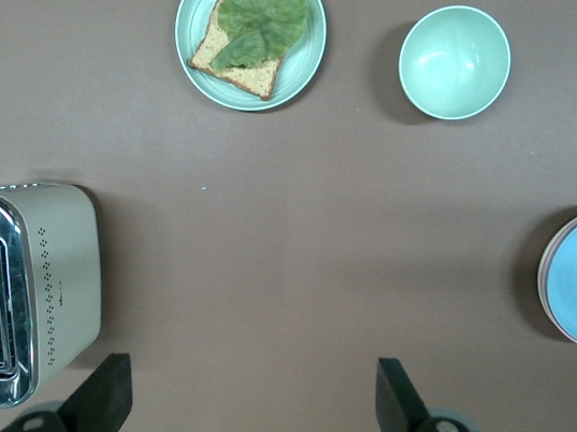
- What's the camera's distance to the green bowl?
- It's roughly 54.5 cm from the lens.
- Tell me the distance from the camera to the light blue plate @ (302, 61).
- About 56.0 cm from the camera.
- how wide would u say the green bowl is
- 13.4 cm, roughly.
